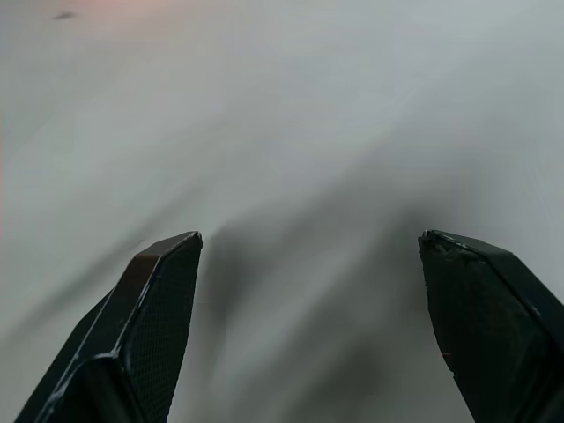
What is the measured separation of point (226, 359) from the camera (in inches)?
3.69

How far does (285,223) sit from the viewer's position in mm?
114

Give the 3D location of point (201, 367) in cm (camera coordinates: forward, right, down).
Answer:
(9.3, -2.1, 4.2)

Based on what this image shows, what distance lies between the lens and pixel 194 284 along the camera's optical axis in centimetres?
8.8

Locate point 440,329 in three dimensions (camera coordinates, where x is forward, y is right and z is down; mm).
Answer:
(81, 38, 27)

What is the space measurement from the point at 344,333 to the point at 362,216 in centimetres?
3.8

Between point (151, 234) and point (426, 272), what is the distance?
8.4cm

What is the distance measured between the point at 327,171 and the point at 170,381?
0.271 feet

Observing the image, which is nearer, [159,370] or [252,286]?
[159,370]

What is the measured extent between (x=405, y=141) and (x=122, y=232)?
0.106 meters

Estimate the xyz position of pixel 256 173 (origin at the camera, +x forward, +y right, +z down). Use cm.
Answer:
(12.5, -0.8, -1.4)

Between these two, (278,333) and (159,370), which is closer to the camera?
(159,370)

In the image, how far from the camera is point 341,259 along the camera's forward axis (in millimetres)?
106

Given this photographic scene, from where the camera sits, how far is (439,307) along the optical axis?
82mm

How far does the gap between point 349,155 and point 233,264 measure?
0.058m

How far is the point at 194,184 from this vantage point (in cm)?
12.4

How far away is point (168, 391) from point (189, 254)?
0.031m

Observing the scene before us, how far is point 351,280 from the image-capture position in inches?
4.04

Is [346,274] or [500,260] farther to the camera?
[346,274]

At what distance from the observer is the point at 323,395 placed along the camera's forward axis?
88 mm

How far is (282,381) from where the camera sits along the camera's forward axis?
0.296 ft
